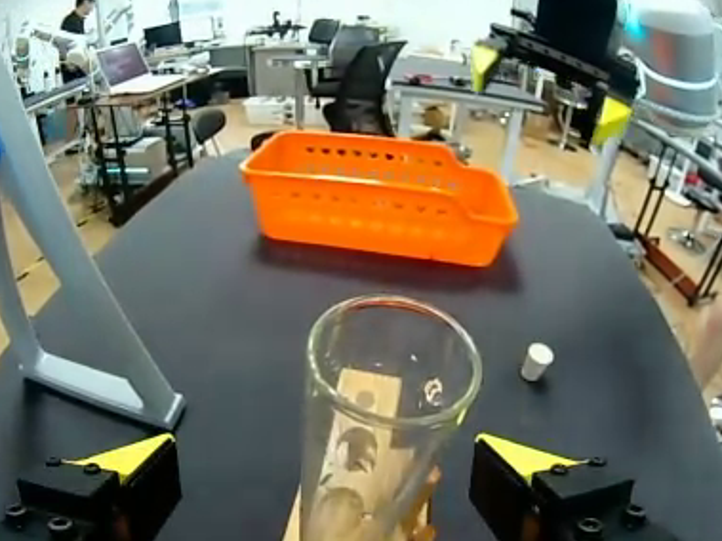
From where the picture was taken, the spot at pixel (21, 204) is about 148 millimeters away.
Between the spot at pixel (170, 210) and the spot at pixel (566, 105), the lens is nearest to the spot at pixel (170, 210).
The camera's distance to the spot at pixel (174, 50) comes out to 4240 millimeters.
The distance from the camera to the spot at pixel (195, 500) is 206 millimeters.
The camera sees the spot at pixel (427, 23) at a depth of 4243 millimeters.
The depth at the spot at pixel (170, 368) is 290 millimeters.
